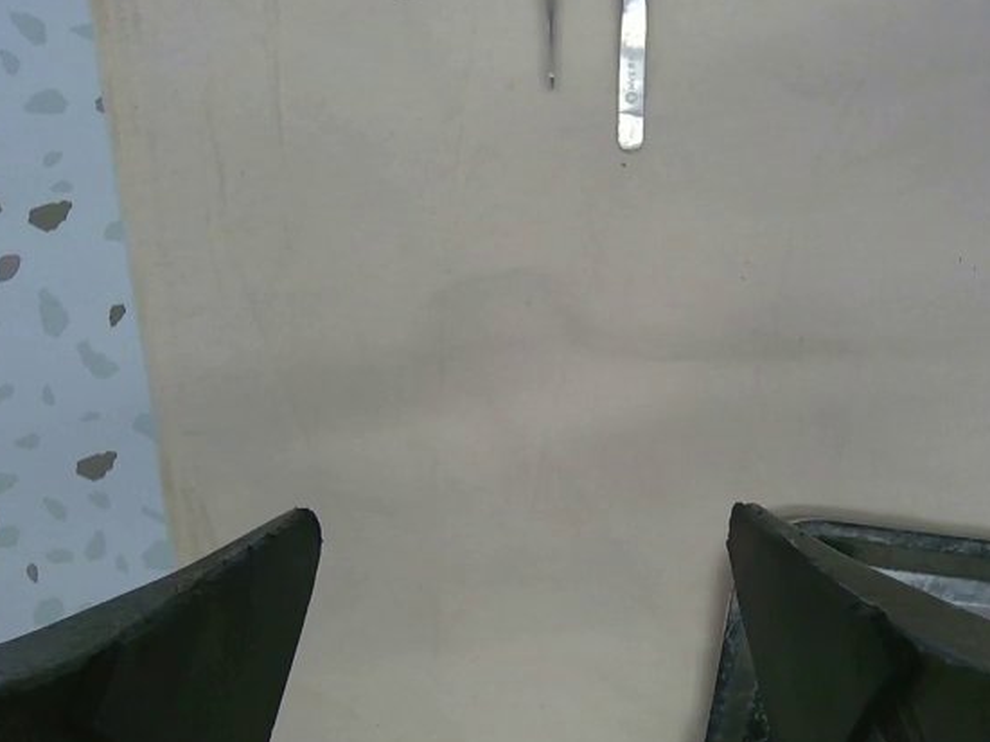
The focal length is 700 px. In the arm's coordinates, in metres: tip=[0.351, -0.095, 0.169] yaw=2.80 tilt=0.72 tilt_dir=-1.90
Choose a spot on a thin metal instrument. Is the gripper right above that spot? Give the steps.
Thin metal instrument: at (633, 26)
Going straight down, the gripper lands at: (543, 413)
Error right in the picture ≈ 0.036 m
Error up in the picture ≈ 0.157 m
Picture right, in the arm's axes = (cos(yaw), sin(yaw)) = (cos(2.80), sin(2.80)) = (-0.942, 0.335)
Picture up, in the arm's axes = (-sin(yaw), cos(yaw)) = (-0.335, -0.942)
Move = error right × picture right + error up × picture up = 0.036 × (-0.942, 0.335) + 0.157 × (-0.335, -0.942) = (-0.087, -0.136) m
Goal = tip + move = (0.351, -0.095) + (-0.087, -0.136) = (0.264, -0.231) m
Length of the move = √((-0.087)² + (-0.136)²) = 0.161 m
Lined up (within 0.02 m)? 0.161 ≥ 0.02, so no
